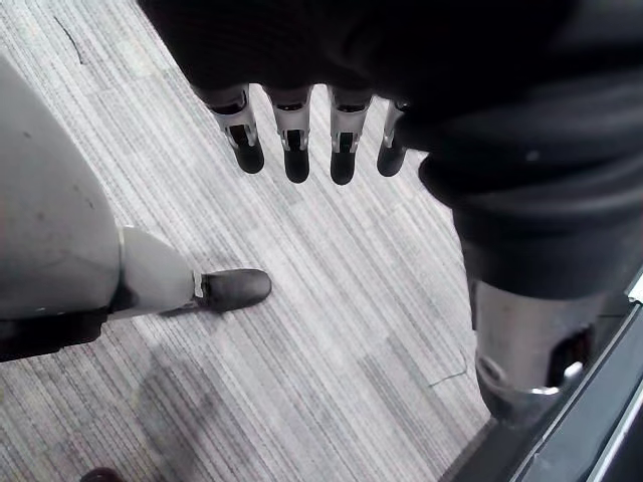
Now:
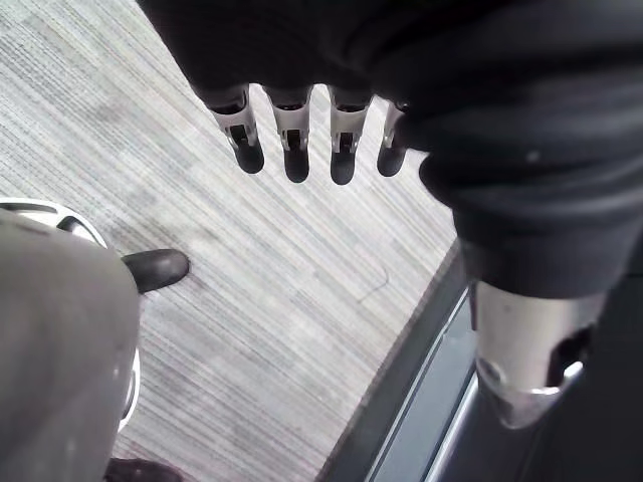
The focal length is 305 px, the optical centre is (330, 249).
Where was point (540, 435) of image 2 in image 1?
out of view
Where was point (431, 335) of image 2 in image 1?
[516, 451]
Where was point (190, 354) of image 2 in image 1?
[243, 392]
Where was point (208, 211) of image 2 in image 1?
[300, 248]
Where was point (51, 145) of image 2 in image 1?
[189, 162]
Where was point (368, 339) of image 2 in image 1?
[433, 435]
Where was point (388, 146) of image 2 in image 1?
on the gripper
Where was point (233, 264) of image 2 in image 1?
[310, 306]
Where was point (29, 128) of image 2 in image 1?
[176, 145]
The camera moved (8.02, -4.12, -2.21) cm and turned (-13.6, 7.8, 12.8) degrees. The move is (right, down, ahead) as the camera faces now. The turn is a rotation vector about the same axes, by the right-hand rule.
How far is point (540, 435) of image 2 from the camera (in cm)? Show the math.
In image 1: out of view, so can't triangulate
Depth by eye ~ 68.6 cm
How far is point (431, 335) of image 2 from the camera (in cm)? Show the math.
In image 1: (516, 451)
Lens distortion: small
Without the rotation = (516, 451) rotated by (13.6, -7.8, -12.8) degrees = (474, 317)
Disparity in x = 474 - 431 = 43 px
Pixels from centre = 474 - 330 = 144 px
Depth = (focal length * move right - pixels from centre * move ahead) / disparity = (305 * 8.02 - 144 * (-2.21)) / 43 = (2446.1 - (-318.24)) / 43 = 2764.34 / 43 = 64.3 cm
